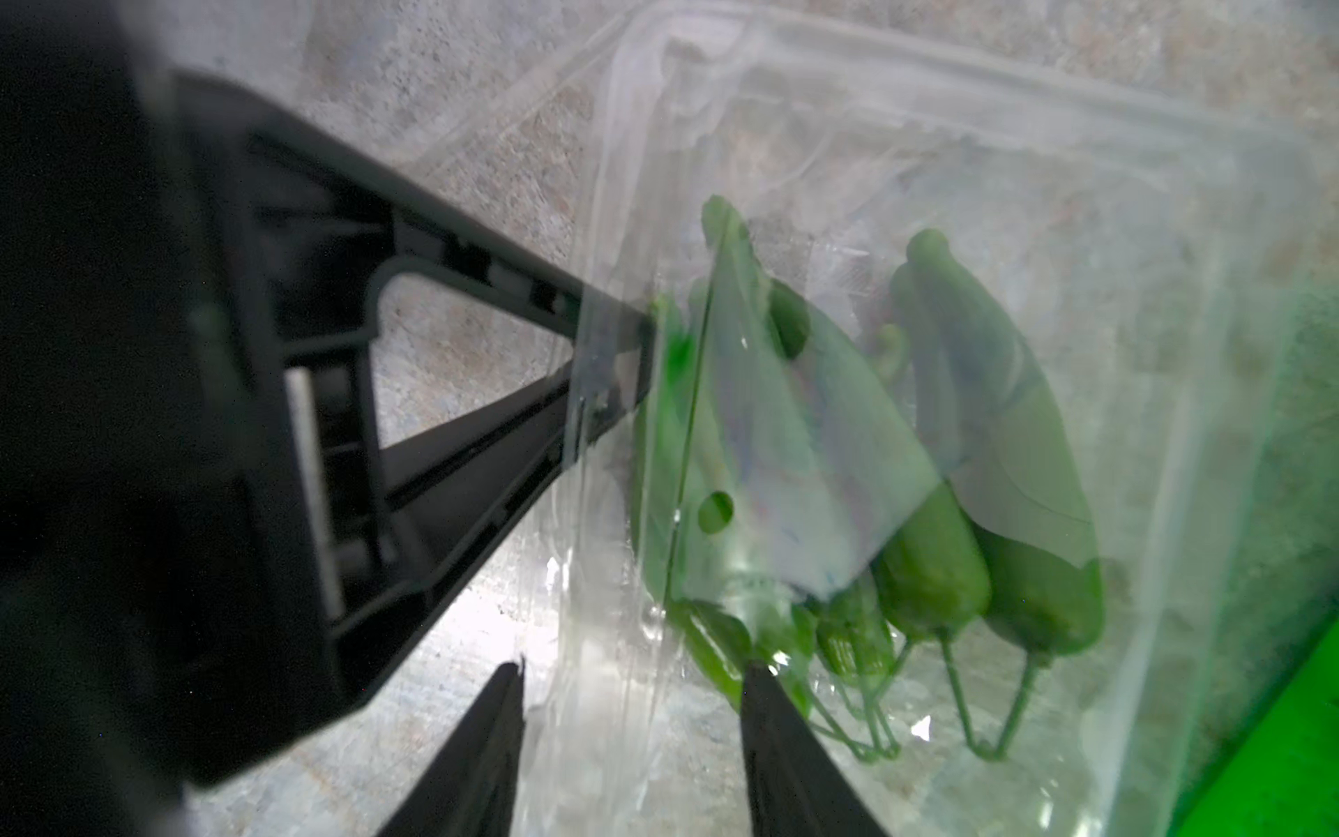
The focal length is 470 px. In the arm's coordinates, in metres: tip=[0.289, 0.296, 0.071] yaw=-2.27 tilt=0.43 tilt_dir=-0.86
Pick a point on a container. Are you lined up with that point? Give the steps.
Container: at (1123, 213)
Going straight down, the gripper lands at: (637, 593)
Error right in the image ≈ 0.164 m
Error up in the image ≈ 0.114 m
Image right, in the arm's axes = (cos(yaw), sin(yaw)) = (cos(-2.27), sin(-2.27)) = (-0.644, -0.765)
Image up, in the arm's axes = (-sin(yaw), cos(yaw)) = (0.765, -0.644)
Move = error right * image right + error up * image up = 0.164 * (-0.644, -0.765) + 0.114 * (0.765, -0.644) = (-0.018, -0.199) m
Goal = tip + move = (0.289, 0.296) + (-0.018, -0.199) = (0.271, 0.097) m
Length of the move = sqrt((-0.018)^2 + (-0.199)^2) = 0.200 m
Lined up (within 0.02 m)? 0.200 >= 0.02, so no
